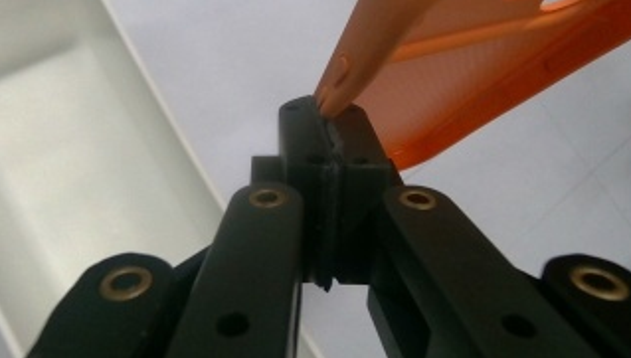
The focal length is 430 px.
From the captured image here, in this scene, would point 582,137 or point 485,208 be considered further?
point 582,137

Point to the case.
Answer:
(501, 44)

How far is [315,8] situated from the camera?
0.343 meters

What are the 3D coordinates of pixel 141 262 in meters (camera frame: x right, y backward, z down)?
(-0.027, -0.066, 0.013)

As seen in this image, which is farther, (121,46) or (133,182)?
(133,182)

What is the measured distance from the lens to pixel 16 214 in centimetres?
23.6

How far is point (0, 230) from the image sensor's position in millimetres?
228

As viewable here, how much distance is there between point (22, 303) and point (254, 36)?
228 mm

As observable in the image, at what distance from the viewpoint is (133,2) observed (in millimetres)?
294

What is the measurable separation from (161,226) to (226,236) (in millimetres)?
208

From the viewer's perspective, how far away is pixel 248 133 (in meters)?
0.297

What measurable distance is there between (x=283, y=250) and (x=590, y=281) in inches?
1.81

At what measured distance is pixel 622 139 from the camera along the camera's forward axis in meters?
0.418

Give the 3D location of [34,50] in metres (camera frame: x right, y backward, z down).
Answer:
(-0.177, -0.257, -0.081)

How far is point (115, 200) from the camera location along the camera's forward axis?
0.256m

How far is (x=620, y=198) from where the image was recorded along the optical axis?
397mm

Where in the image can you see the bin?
(48, 153)

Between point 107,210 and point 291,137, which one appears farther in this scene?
point 107,210
